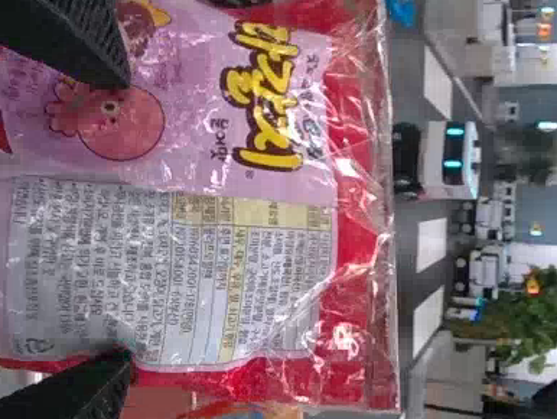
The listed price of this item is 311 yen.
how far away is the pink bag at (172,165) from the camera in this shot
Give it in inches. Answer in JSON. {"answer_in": 7.1}
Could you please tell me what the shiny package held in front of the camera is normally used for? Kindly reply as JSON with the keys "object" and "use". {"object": "snack bag", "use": "holding packaged snack food"}
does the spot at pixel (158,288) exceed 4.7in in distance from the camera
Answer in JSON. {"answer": true}
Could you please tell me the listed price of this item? 311 yen
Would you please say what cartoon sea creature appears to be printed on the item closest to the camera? A pink octopus
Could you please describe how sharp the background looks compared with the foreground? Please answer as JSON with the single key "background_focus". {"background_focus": "blurrier than the foreground"}
